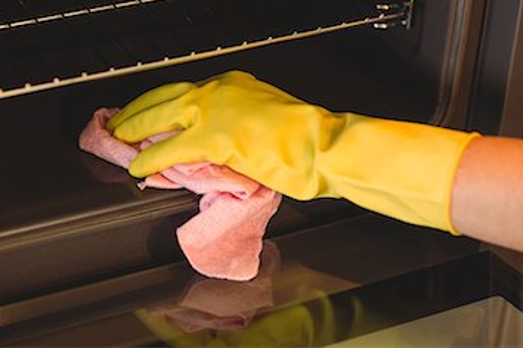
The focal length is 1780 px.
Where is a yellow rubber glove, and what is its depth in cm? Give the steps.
Location: (299, 145)
Edges: (124, 109), (452, 180)
Apparent size = √((452 − 124)² + (180 − 109)²) = 336 px
Actual size ≈ 26.7 cm
Depth = focal length × actual size / apparent size = 1780 × 26.7 / 336 = 141.4 cm
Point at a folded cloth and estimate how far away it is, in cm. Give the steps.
Location: (217, 204)
Edges: (90, 120), (260, 251)
Apparent size = √((260 − 90)² + (251 − 120)²) = 215 px
Actual size ≈ 17.3 cm
Depth = focal length × actual size / apparent size = 1780 × 17.3 / 215 = 143.2 cm
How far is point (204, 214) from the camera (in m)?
1.427
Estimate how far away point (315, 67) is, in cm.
164.4
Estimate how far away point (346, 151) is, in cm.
139.0
